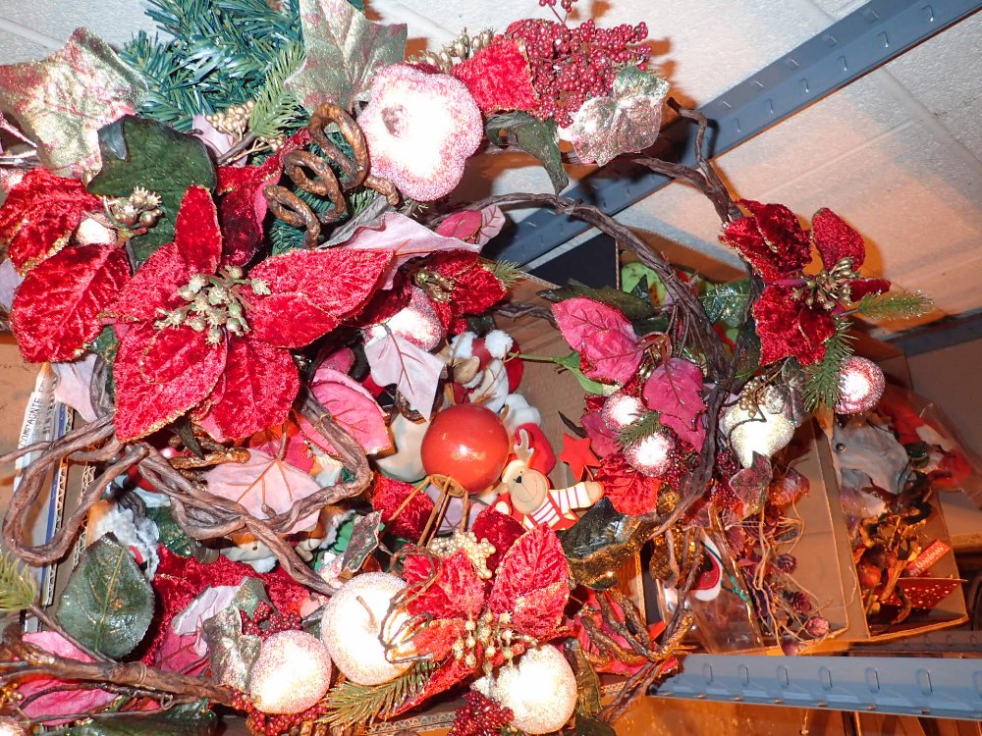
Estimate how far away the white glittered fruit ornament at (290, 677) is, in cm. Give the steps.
Opposite edges: (250, 672), (332, 672)
Actual size ≈ 5.7 cm
Size in the image = 332 − 250 = 82 px
Focal length ≈ 720 px
Distance = focal length × actual size ÷ size in the image = 720 × 5.7 ÷ 82 = 50.0 cm
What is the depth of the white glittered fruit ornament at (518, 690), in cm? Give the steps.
Opposite edges: (485, 695), (560, 651)
Actual size ≈ 6.8 cm
Size in the image = √((560 − 485)² + (695 − 651)²) = 87 px
Distance = focal length × actual size ÷ size in the image = 720 × 6.8 ÷ 87 = 56.3 cm
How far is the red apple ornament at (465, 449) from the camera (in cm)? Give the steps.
Opposite edges: (470, 403), (470, 494)
Actual size ≈ 9.3 cm
Size in the image = 494 − 403 = 91 px
Distance = focal length × actual size ÷ size in the image = 720 × 9.3 ÷ 91 = 73.6 cm
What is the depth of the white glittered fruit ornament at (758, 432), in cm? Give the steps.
Opposite edges: (723, 433), (783, 400)
Actual size ≈ 6.8 cm
Size in the image = √((783 − 723)² + (433 − 400)²) = 68 px
Distance = focal length × actual size ÷ size in the image = 720 × 6.8 ÷ 68 = 72.0 cm
